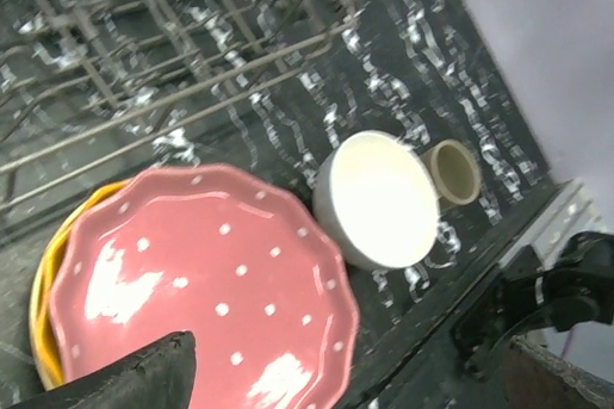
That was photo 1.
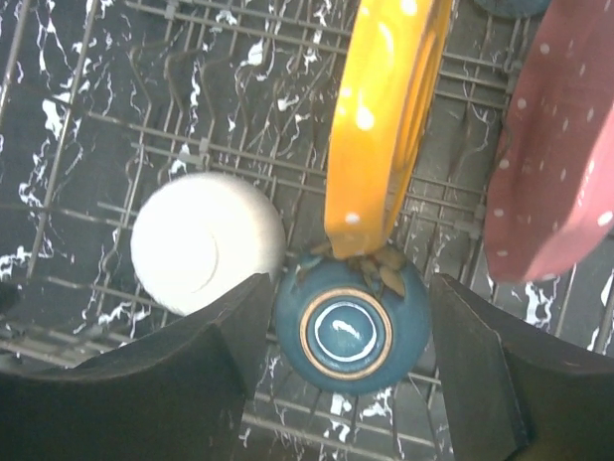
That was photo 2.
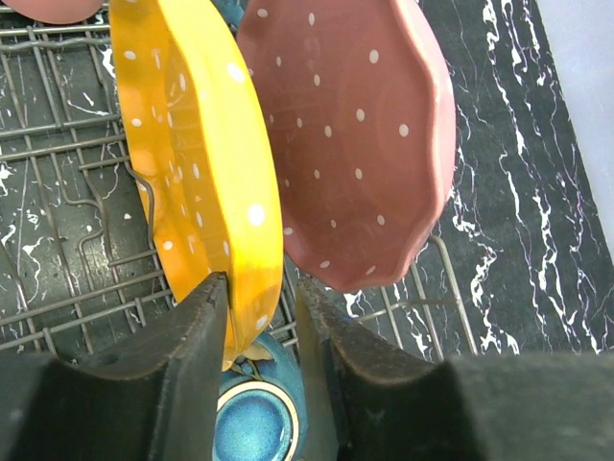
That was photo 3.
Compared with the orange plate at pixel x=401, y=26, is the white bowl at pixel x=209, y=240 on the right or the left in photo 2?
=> left
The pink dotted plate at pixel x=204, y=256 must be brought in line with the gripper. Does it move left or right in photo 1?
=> right
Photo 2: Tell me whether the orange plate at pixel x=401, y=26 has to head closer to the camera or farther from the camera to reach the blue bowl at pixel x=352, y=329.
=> farther
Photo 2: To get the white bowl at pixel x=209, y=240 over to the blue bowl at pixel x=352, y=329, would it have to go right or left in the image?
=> right
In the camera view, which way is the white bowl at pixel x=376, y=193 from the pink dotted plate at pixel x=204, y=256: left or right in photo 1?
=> right
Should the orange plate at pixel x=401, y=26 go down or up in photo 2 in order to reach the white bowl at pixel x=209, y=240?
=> down
